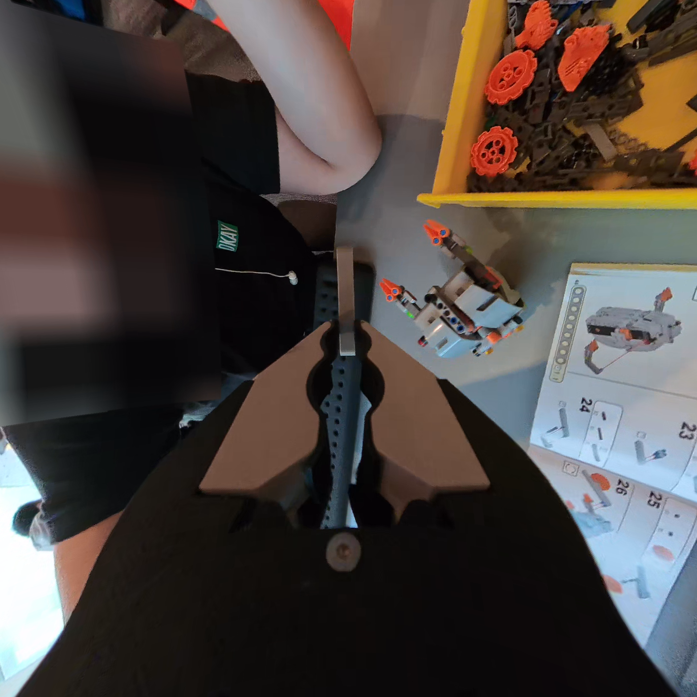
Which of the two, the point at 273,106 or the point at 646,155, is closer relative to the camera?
the point at 646,155

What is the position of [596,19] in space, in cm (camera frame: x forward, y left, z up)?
(23.0, -19.5, 25.9)

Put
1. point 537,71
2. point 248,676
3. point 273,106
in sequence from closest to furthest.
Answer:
point 248,676 → point 537,71 → point 273,106

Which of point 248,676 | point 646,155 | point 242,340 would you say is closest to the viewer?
point 248,676

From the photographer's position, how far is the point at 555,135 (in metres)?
0.254

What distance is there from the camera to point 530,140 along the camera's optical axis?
0.849 ft

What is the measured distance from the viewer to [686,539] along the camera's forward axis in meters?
0.240

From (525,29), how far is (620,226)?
18.0 cm

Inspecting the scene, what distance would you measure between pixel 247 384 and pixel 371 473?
0.047 meters

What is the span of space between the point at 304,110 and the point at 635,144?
282 mm

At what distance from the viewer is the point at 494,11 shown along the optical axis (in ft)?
0.812

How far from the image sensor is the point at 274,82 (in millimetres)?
265

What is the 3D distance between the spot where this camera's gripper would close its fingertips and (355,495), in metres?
0.177

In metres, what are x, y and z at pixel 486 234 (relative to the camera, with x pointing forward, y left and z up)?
(0.308, -0.146, 0.120)

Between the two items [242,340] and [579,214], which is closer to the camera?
[579,214]

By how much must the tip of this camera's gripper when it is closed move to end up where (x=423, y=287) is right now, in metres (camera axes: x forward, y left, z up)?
(0.210, -0.094, 0.062)

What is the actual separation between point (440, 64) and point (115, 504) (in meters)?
0.551

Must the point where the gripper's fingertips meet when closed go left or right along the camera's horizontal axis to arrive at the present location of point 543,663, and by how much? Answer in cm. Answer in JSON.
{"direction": "right", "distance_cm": 2.8}

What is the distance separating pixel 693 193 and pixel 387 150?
0.983ft

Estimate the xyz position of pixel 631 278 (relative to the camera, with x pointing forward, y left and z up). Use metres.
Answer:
(0.242, -0.234, 0.058)

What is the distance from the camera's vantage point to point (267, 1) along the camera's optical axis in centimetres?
21.7

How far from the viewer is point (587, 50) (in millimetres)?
228

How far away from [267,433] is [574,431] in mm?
302

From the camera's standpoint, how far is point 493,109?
0.275 meters

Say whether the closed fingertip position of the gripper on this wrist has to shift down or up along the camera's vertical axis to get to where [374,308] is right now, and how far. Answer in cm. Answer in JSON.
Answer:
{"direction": "up", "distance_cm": 4.3}

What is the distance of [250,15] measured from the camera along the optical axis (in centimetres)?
22.0

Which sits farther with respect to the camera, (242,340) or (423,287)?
(242,340)
